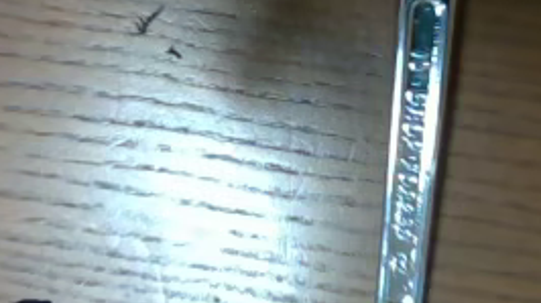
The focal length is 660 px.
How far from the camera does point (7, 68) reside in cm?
14.4

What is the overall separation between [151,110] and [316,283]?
0.053 metres

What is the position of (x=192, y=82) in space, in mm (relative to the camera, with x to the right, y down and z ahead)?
(-15, -14, 137)

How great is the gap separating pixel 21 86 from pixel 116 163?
0.025m

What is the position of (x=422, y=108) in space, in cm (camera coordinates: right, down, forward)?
(3.0, -0.8, 12.6)

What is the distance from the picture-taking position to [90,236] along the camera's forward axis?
15.7 centimetres

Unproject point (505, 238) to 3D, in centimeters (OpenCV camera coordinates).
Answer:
(5.0, 1.9, 13.7)

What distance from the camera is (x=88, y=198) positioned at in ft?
0.501

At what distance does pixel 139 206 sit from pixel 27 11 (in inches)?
1.84

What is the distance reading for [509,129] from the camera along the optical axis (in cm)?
12.7

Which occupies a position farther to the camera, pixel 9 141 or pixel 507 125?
pixel 9 141

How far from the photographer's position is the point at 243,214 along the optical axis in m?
0.147

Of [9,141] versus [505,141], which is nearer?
[505,141]

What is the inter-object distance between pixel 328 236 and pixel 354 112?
3.0cm

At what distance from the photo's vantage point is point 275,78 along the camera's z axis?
0.133 metres

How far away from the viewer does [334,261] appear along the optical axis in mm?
147

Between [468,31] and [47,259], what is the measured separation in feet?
0.354

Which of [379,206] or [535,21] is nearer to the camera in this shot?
[535,21]

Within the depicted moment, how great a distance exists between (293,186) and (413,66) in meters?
0.038

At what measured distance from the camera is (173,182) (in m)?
0.147

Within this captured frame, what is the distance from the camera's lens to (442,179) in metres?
0.134
